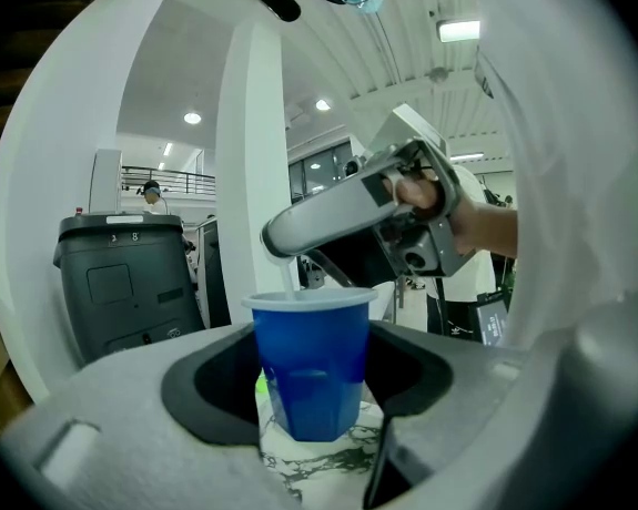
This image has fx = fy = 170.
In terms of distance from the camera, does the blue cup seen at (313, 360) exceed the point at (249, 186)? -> no
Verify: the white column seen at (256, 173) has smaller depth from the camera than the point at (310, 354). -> no
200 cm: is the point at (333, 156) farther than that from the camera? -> yes
